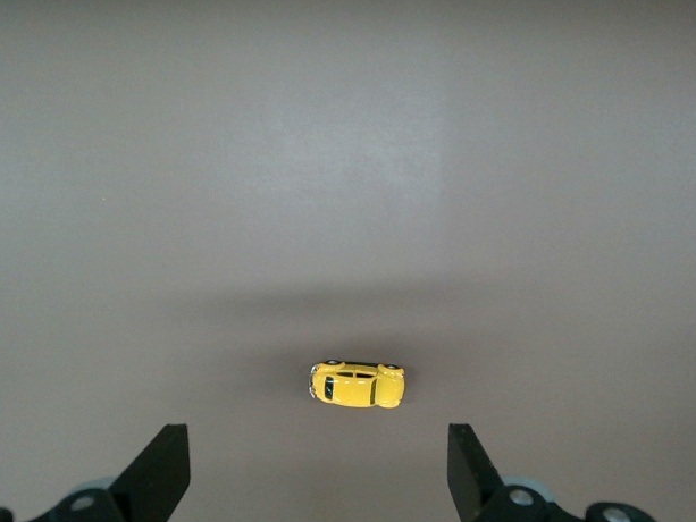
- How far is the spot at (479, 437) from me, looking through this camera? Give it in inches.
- 20.6 inches
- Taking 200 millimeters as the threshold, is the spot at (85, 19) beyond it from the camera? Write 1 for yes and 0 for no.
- 1
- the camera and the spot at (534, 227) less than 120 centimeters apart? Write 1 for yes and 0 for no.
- 1
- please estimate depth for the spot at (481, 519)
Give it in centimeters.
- 9.8 centimeters
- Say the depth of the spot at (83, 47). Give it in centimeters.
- 47.7 centimeters
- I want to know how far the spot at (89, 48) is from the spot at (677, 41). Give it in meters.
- 0.640 meters
